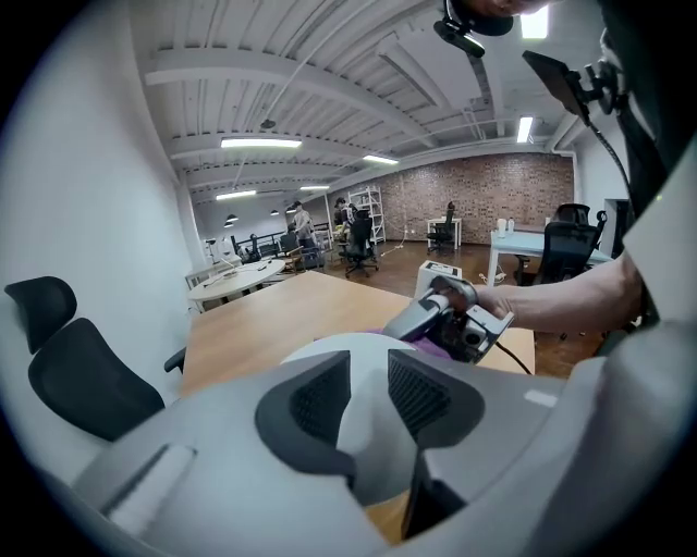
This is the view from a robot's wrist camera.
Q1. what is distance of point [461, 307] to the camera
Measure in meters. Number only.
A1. 0.172

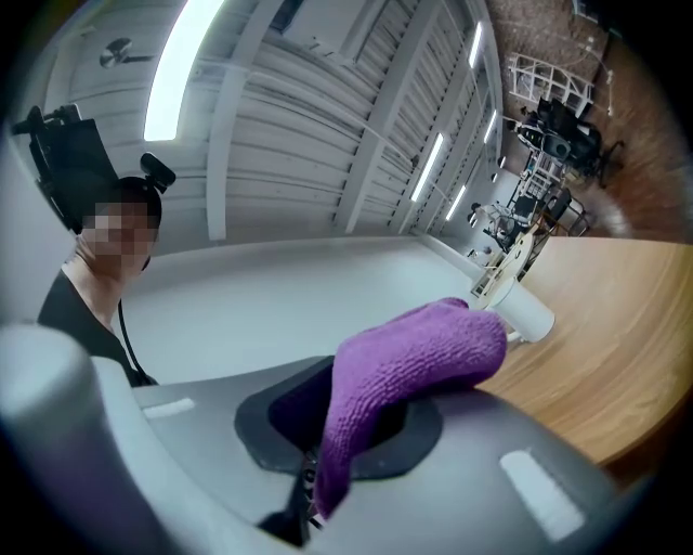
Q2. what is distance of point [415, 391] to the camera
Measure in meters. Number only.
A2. 0.064

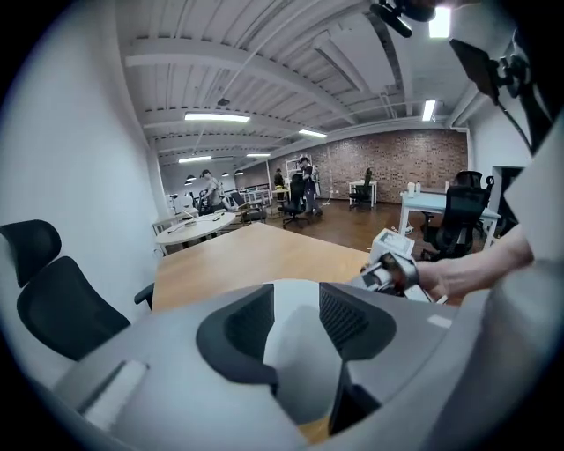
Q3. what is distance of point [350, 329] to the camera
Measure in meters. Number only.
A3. 0.064

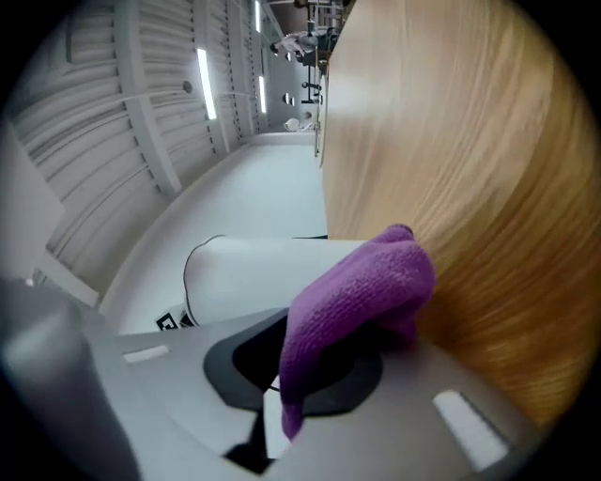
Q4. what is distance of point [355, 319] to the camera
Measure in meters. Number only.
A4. 0.063

